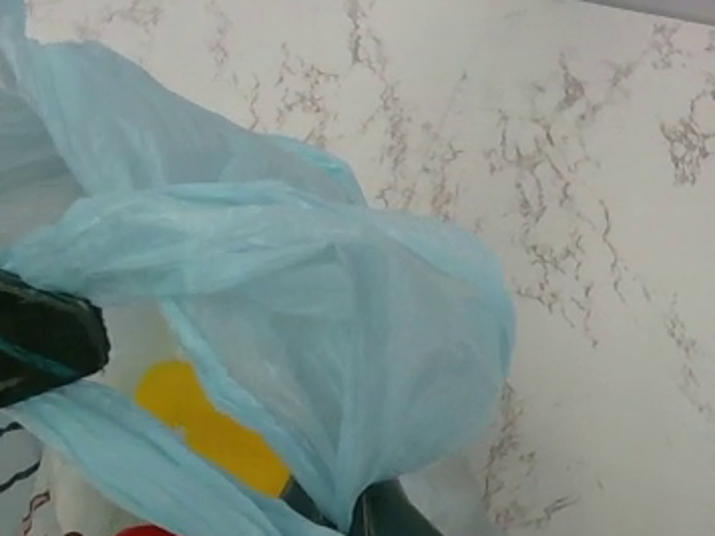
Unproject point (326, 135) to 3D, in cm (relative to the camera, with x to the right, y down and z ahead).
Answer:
(-2.0, -8.4, 51.9)

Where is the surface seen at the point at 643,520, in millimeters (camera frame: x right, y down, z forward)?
(138, 122, 366)

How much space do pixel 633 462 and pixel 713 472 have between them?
0.125ft

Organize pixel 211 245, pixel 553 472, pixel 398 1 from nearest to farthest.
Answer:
pixel 211 245, pixel 553 472, pixel 398 1

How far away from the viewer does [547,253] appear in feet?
1.487

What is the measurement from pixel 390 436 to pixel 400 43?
18.57 inches

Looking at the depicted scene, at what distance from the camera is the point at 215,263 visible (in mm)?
136

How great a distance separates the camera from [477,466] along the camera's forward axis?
15.29 inches

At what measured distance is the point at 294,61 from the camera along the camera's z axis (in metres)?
0.559

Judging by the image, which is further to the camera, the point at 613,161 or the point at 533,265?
the point at 613,161

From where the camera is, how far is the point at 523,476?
15.10 inches

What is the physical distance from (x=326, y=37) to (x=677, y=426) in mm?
352

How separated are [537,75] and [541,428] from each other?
0.248 m

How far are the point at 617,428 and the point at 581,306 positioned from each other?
0.073m

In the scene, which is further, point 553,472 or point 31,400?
point 553,472

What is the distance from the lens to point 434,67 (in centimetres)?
54.3

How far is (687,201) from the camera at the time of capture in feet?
1.521

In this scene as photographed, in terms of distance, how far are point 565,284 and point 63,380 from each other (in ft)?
1.149

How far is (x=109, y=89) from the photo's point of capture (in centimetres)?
15.7

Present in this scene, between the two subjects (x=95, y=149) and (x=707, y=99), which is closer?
(x=95, y=149)

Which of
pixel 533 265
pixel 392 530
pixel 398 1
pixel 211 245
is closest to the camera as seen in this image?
pixel 392 530

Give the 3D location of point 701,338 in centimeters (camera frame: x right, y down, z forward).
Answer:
(18.3, 3.8, 41.5)

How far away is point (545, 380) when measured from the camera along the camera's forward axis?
1.348 ft
